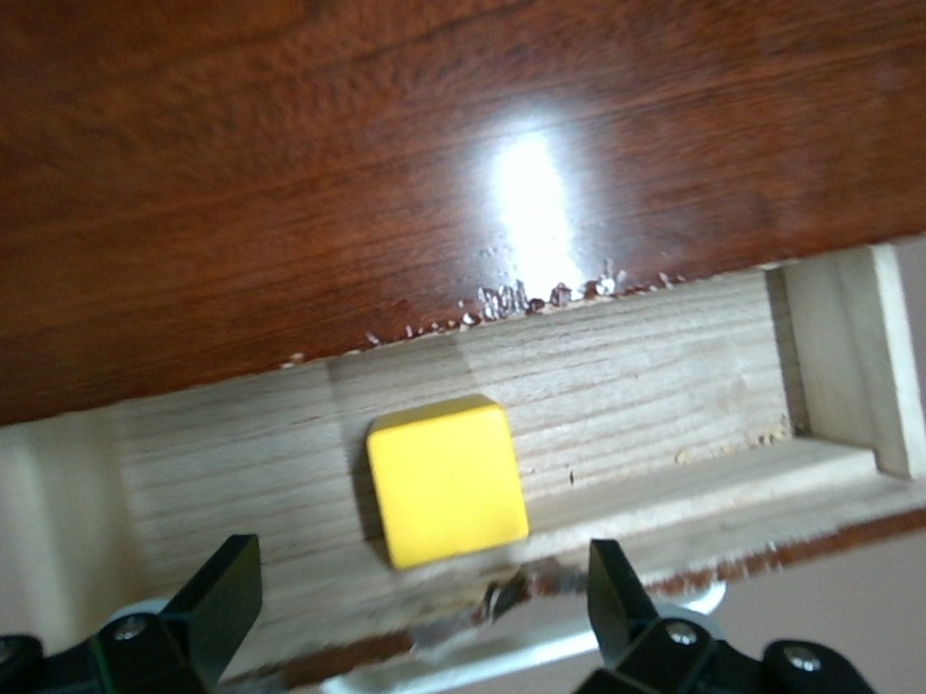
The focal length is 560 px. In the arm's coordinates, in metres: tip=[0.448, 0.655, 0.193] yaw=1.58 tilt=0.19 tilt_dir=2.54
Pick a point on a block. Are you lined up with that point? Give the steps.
Block: at (443, 482)
Going straight down, the gripper lands at: (425, 525)
Error right in the image ≈ 0.006 m
Error up in the image ≈ 0.014 m
Image right, in the arm's axes = (cos(yaw), sin(yaw)) = (cos(1.58), sin(1.58)) = (-0.009, 1.000)
Image up, in the arm's axes = (-sin(yaw), cos(yaw)) = (-1.000, -0.009)
Move = error right × image right + error up × image up = 0.006 × (-0.009, 1.000) + 0.014 × (-1.000, -0.009) = (-0.014, 0.006) m
Goal = tip + move = (0.448, 0.655) + (-0.014, 0.006) = (0.434, 0.661) m
Length of the move = √((-0.014)² + 0.006²) = 0.015 m
Lined up (within 0.02 m)? 0.015 < 0.02, so yes
